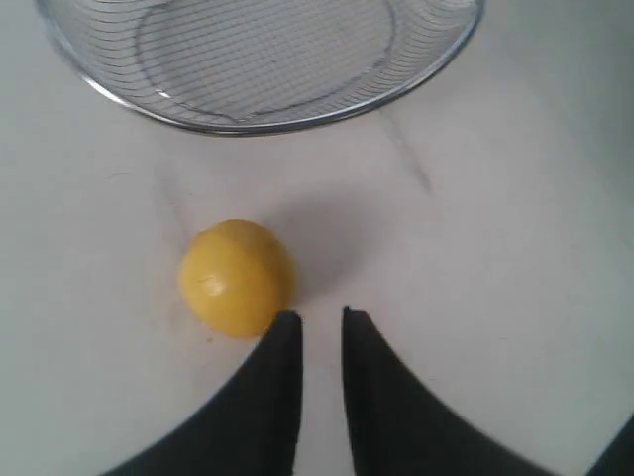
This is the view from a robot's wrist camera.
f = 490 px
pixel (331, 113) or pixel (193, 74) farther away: Pixel (193, 74).
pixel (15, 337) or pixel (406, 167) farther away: Pixel (406, 167).
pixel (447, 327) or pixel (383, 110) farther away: Pixel (383, 110).
